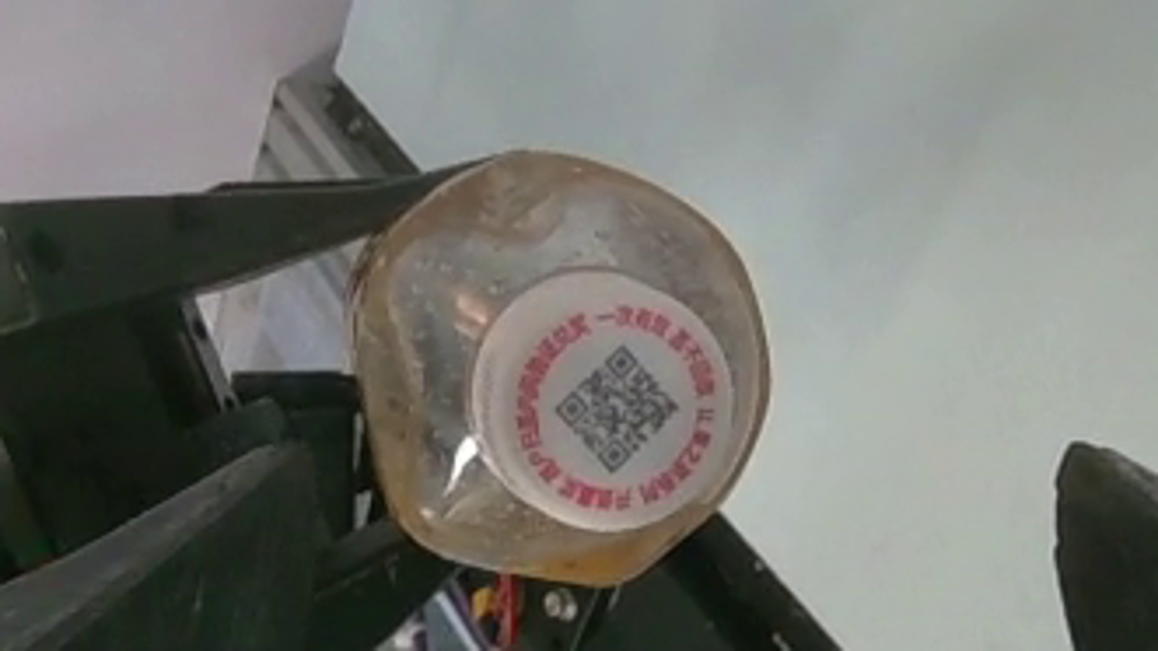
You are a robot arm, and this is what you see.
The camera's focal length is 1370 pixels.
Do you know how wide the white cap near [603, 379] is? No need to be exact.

37 mm

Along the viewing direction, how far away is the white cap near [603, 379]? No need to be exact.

193 mm

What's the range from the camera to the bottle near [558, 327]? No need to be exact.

192 mm

